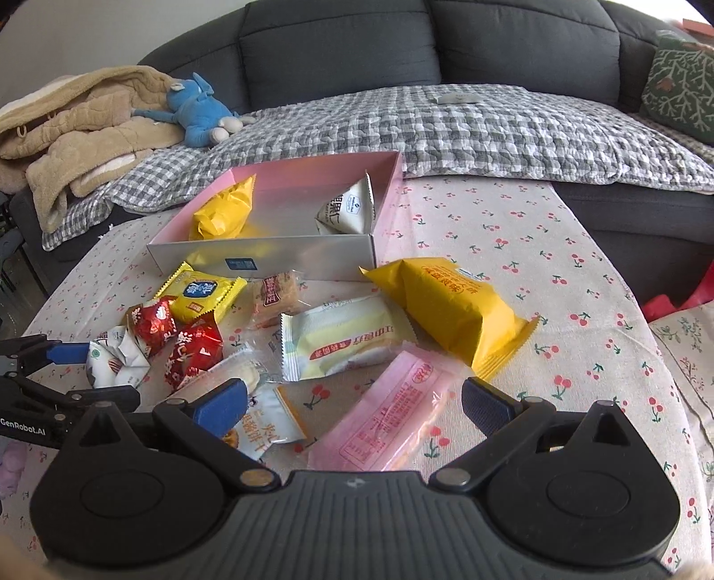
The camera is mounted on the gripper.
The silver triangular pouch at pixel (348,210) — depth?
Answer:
Roughly 26.5 centimeters from the viewpoint.
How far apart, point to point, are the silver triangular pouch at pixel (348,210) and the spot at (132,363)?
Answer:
I get 21.4 centimeters.
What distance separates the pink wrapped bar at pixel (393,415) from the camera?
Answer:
It's roughly 15.3 centimeters from the lens.
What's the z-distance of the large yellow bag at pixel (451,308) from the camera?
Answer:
About 18.2 centimeters from the camera.
